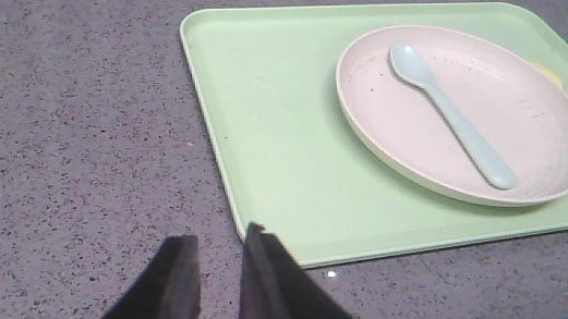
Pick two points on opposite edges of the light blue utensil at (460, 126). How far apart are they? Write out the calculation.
True span ≈ 15.7 cm
Edge pixels: (392, 46), (511, 186)
Apparent span = √((511 − 392)² + (186 − 46)²) = 184 px
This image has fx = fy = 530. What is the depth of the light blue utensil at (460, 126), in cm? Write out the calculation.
Depth = focal length × true span / apparent span = 530 × 15.7 / 184 = 45.2 cm
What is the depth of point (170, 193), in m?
0.36
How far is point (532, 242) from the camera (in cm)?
37.2
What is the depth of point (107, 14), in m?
0.48
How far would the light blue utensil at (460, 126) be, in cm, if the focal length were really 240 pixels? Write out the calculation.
Depth = focal length × true span / apparent span = 240 × 15.7 / 184 = 20.5 cm
